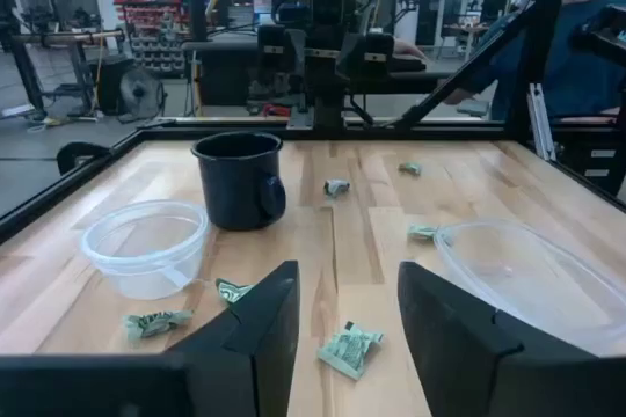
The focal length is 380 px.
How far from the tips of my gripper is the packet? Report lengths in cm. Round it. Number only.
17
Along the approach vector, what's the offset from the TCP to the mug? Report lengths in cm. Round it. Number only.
28
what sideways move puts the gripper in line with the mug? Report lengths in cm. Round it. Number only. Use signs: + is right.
-9
